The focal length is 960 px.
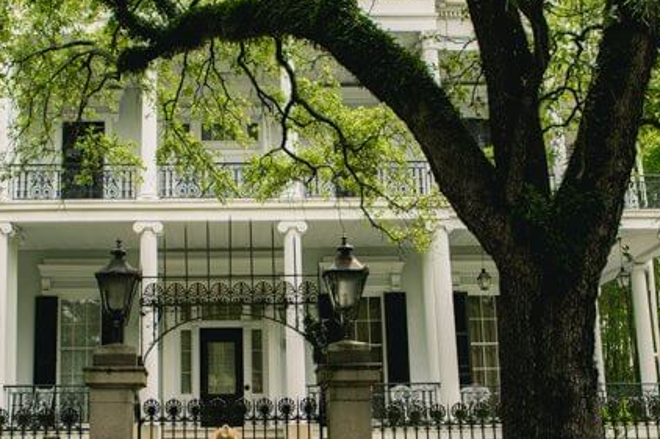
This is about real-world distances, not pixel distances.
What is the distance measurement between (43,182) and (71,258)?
2359 mm

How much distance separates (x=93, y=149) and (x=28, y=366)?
8.21m

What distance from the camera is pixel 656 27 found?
7.80 m

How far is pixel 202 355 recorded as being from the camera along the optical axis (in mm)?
19167

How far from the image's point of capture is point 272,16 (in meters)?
9.03

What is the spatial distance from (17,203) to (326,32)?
32.3ft

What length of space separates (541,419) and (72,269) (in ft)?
43.3

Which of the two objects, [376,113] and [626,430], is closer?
[626,430]

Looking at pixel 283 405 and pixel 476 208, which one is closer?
pixel 476 208

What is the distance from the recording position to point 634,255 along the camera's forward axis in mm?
20379

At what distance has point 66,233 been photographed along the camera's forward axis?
60.1 feet

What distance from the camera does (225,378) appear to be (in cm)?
1923

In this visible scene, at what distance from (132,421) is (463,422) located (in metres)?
3.46

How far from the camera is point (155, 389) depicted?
59.7 feet

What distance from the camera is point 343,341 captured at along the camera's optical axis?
9.58 meters

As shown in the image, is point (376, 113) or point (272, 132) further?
point (272, 132)

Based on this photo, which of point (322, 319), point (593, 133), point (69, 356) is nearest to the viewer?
point (593, 133)

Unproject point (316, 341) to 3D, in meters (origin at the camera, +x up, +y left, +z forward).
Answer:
(-1.55, 0.20, 12.38)

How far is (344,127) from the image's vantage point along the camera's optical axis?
13.0m

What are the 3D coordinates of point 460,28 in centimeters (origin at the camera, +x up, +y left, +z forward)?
(392, -262, 2012)

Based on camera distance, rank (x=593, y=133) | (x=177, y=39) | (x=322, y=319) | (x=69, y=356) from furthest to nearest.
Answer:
(x=69, y=356), (x=322, y=319), (x=177, y=39), (x=593, y=133)

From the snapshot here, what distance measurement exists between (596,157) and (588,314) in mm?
1246

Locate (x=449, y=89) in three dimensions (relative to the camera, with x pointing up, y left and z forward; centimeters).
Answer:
(155, -139, 1170)
